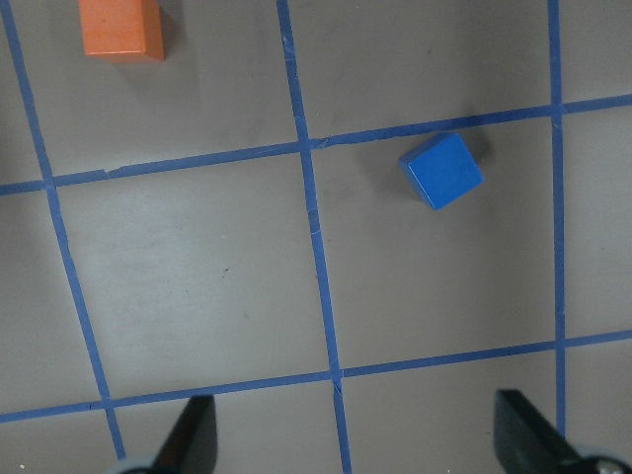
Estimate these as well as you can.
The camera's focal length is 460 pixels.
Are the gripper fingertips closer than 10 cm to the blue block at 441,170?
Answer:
nope
